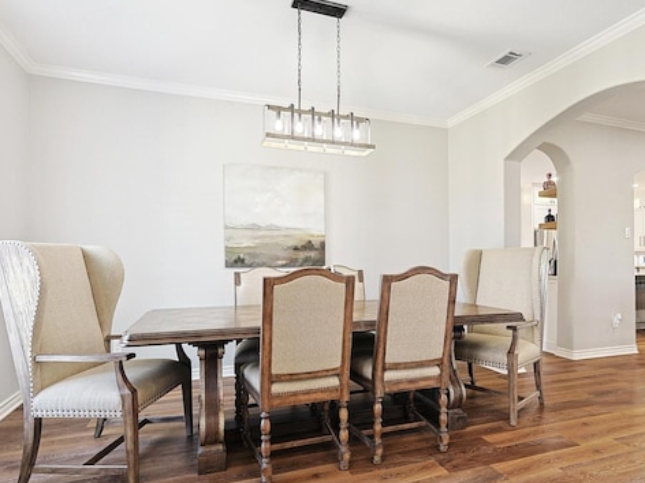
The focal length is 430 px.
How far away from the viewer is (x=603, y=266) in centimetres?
453

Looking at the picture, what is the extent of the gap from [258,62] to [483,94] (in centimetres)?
217

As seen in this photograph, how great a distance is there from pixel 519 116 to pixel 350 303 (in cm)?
284

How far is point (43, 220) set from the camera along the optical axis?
3699 millimetres

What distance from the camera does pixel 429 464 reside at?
217 centimetres

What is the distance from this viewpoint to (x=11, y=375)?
3288 millimetres

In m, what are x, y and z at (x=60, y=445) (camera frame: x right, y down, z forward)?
(-1.53, 1.20, 2.55)

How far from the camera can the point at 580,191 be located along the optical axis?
14.7ft

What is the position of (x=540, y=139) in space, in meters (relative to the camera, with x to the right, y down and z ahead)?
(2.02, -0.94, 3.86)

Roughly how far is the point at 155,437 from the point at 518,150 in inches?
150

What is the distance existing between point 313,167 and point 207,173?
105 centimetres

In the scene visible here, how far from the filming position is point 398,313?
2233 mm

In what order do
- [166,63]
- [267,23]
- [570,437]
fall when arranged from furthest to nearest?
[166,63], [267,23], [570,437]

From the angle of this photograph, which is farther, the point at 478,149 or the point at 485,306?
the point at 478,149

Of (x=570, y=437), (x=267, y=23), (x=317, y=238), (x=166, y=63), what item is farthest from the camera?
(x=317, y=238)

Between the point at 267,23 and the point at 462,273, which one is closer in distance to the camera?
the point at 267,23

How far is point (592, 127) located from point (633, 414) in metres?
3.11

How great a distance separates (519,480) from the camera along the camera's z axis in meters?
1.98

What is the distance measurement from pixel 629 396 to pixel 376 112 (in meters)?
3.48

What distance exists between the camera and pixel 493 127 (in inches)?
166

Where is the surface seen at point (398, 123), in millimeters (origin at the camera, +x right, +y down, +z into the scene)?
(851, -1307, 4739)

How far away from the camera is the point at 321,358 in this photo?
2.09m

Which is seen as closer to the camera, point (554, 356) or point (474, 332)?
point (474, 332)
